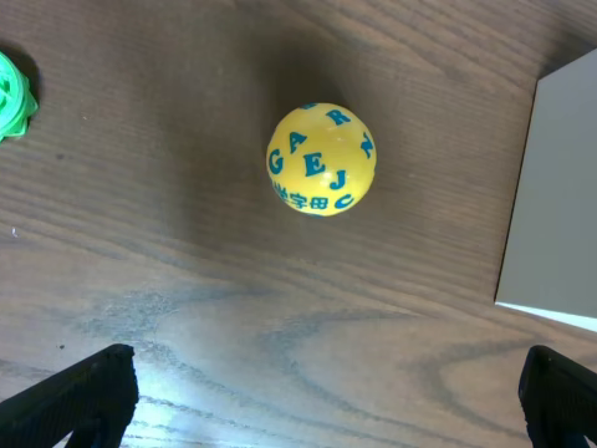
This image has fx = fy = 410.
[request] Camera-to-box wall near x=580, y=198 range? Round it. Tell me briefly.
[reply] Maybe 0.24 metres.
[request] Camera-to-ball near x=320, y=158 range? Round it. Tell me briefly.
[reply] About 0.21 metres from the camera.
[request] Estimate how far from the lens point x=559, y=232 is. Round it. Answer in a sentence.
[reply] It's about 0.25 metres away.
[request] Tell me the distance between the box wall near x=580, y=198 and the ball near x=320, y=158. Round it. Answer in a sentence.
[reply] The distance is about 0.17 metres.
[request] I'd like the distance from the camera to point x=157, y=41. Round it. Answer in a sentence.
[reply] Point x=157, y=41 sits about 0.26 metres away.
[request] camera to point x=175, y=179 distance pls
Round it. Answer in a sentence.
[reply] It's about 0.26 metres away.
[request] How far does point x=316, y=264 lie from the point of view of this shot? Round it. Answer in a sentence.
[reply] The depth is 0.27 metres.
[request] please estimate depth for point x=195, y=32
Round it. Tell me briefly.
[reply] Depth: 0.27 metres.
